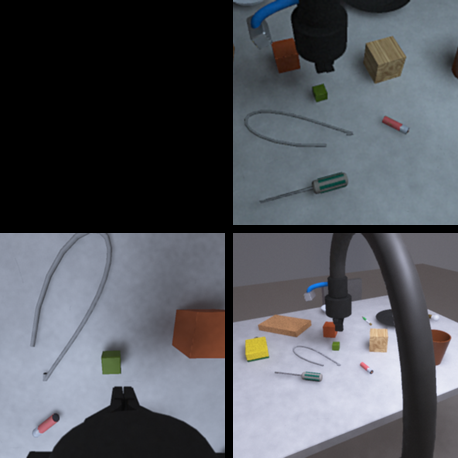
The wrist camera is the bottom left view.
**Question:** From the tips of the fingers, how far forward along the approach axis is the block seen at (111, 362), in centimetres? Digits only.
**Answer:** 4.4

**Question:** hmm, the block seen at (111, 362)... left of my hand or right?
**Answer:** left

